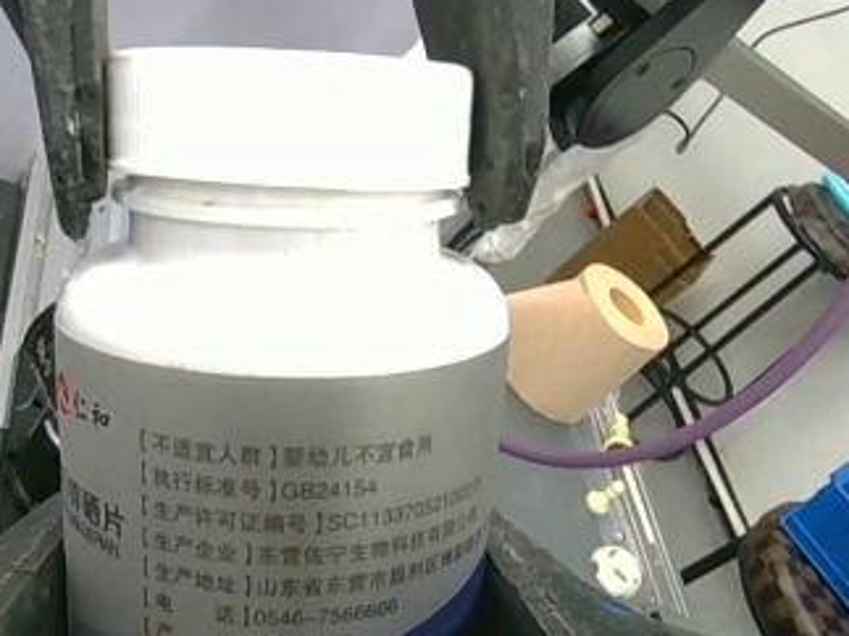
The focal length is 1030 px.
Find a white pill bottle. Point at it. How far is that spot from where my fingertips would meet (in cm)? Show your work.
Where the fingertips would meet: at (272, 520), depth ≈ 14.9 cm
White pill bottle: at (279, 387), depth ≈ 9.5 cm
Forward = object depth - fingertip depth = 9.5 - 14.9 = -5.4 cm
Right of the fingertips ≈ 0.1 cm
Down from the fingertips ≈ -1.9 cm
Total distance = √(forward² + right² + down²) = √((-5.4)² + 0.1² + (-1.9)²) = 5.7 cm
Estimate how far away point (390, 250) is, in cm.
10.2
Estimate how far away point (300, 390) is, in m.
0.095
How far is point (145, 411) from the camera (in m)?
0.098
